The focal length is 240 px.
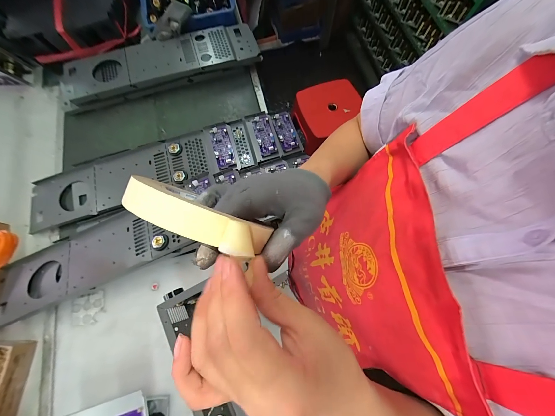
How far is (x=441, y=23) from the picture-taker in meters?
0.922

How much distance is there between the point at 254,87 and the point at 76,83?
0.536 metres

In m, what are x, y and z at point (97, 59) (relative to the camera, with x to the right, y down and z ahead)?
(-0.563, -0.466, 0.743)

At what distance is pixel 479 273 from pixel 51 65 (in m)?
1.274

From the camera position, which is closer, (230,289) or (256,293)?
(230,289)

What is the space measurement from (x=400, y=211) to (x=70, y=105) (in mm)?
948

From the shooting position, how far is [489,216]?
181 mm

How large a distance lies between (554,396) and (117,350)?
0.702 m

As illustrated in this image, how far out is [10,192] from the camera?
674 millimetres

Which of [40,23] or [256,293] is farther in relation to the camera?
[40,23]

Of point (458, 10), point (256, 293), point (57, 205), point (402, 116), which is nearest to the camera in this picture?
point (256, 293)

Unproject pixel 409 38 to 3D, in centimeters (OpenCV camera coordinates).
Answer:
(61.9, -79.4, 111.0)

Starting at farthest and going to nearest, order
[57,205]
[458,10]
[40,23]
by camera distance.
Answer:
[458,10] > [40,23] > [57,205]

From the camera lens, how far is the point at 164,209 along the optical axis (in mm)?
147

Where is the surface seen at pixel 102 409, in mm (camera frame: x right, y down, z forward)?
(-332, 383, 450)

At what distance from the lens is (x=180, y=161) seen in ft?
2.097

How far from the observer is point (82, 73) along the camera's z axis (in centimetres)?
72.8

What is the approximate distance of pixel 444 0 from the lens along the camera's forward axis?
0.909m

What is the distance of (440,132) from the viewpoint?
209 millimetres

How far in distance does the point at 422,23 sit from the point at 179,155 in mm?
1178

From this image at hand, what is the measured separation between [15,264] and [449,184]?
0.898 m

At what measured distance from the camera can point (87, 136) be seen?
0.721 metres

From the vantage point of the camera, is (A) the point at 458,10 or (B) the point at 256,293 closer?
(B) the point at 256,293
